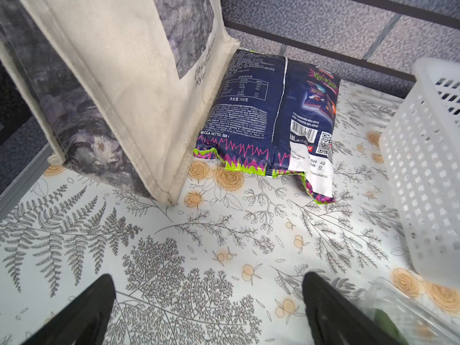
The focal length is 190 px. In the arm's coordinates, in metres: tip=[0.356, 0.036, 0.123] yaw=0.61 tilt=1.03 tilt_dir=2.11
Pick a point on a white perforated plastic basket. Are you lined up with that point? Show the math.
White perforated plastic basket: at (430, 137)
Going straight down, the gripper lands at: (192, 291)
Gap right in the image ≈ 0.249 m
Gap up in the image ≈ 0.131 m
Image right, in the arm's axes = (cos(yaw), sin(yaw)) = (cos(0.61), sin(0.61)) = (0.820, 0.573)
Image up, in the arm's axes = (-sin(yaw), cos(yaw)) = (-0.573, 0.820)
Move = gap right * image right + gap up * image up = 0.249 * (0.820, 0.573) + 0.131 * (-0.573, 0.820) = (0.129, 0.250) m
Goal = tip + move = (0.356, 0.036) + (0.129, 0.250) = (0.485, 0.286) m
Distance to move = sqrt(0.129^2 + 0.250^2) = 0.281 m
Lined up (within 0.02 m)? 0.281 >= 0.02, so no
